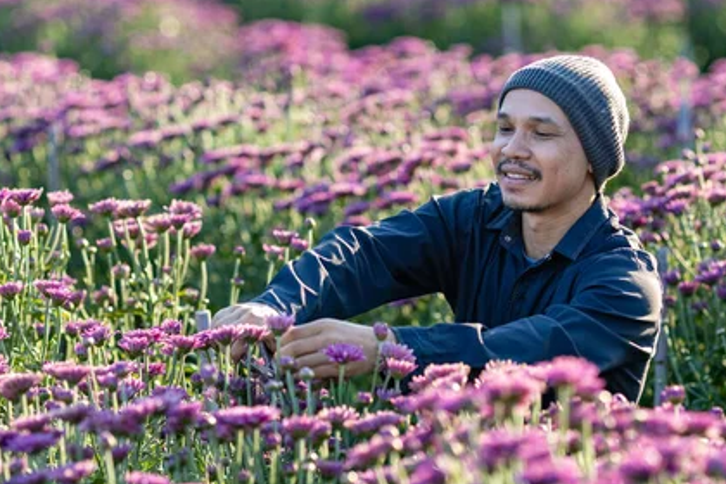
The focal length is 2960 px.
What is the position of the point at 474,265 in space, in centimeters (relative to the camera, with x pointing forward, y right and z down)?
(863, 32, 7)

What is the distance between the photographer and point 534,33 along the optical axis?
2816cm

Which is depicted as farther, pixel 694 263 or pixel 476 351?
pixel 694 263

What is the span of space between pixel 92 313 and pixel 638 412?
5.46 metres

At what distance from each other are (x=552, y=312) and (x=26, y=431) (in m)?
2.05

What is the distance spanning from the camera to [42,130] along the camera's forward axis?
595 inches

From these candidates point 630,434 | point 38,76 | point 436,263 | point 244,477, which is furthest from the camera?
point 38,76

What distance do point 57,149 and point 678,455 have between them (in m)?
10.6

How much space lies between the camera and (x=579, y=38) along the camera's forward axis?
90.2 feet

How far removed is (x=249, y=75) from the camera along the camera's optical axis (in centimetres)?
1898

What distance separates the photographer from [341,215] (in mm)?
11853

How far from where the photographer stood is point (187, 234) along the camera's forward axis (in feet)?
29.9

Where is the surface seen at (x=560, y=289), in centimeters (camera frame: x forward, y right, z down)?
(785, 52, 13)

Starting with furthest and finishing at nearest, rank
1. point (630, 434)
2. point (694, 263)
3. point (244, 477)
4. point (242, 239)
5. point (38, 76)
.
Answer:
1. point (38, 76)
2. point (242, 239)
3. point (694, 263)
4. point (244, 477)
5. point (630, 434)

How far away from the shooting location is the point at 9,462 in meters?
5.93

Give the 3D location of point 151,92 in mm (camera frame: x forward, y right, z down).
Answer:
(17068, -1220, -862)

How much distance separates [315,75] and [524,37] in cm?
1012

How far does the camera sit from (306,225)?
11.8 m

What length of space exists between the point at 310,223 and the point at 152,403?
4737 millimetres

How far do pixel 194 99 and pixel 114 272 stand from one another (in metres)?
6.40

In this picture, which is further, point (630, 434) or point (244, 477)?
point (244, 477)

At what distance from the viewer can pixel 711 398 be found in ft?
31.4

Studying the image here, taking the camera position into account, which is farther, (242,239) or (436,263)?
(242,239)
